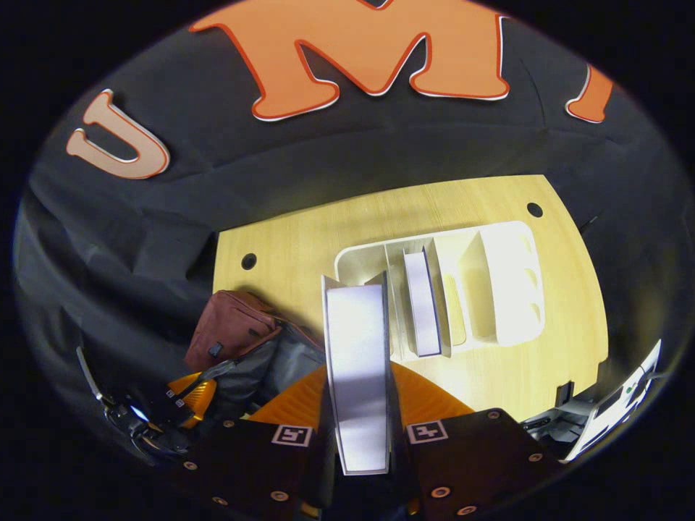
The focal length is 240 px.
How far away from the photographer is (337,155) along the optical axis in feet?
1.264

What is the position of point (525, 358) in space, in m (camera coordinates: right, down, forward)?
(0.407, 0.251, 0.372)

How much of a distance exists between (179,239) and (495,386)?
962 millimetres

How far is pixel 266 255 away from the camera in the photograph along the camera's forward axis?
628 millimetres

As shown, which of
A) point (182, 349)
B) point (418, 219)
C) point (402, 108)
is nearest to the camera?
point (402, 108)

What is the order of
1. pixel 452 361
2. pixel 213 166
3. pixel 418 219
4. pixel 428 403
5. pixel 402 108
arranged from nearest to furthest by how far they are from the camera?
1. pixel 428 403
2. pixel 402 108
3. pixel 213 166
4. pixel 452 361
5. pixel 418 219

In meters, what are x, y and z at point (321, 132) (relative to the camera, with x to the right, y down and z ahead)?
(-0.042, -0.225, 0.309)

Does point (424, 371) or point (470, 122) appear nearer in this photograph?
point (470, 122)

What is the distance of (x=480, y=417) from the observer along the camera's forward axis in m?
0.059

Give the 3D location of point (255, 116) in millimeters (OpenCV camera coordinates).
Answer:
(-127, -226, 247)

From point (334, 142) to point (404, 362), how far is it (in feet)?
1.641

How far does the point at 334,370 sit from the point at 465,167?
570 mm

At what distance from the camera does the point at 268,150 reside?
33.5 cm

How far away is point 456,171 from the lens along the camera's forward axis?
1.635ft

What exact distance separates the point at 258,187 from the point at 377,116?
30.0 cm

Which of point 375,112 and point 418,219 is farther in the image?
point 418,219

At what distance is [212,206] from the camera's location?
1.634ft

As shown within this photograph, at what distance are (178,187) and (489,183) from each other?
79.4 centimetres

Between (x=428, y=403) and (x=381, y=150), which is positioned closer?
(x=428, y=403)

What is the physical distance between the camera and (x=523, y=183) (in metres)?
0.530

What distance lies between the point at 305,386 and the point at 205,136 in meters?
0.392

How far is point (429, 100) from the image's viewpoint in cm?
23.7

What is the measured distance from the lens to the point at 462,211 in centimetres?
54.4
